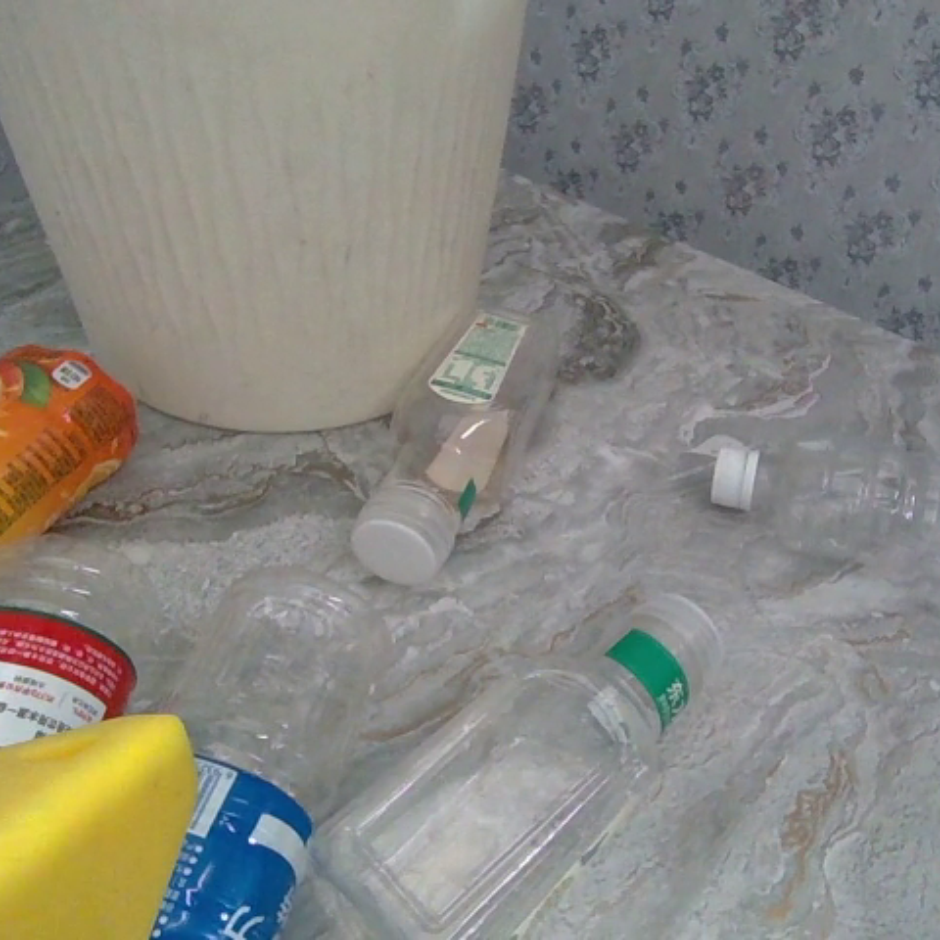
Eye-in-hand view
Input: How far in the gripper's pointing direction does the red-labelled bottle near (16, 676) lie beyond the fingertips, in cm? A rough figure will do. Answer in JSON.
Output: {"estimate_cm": 10}
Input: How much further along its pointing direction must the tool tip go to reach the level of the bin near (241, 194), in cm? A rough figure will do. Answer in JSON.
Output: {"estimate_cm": 25}
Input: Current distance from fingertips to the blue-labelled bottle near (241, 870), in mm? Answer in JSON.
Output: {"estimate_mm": 153}
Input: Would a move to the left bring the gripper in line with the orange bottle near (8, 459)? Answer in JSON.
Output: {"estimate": true}
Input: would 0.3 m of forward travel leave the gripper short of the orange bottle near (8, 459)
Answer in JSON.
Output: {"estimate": false}
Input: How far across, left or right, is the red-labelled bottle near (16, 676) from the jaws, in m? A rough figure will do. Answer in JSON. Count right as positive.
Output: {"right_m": -0.16}
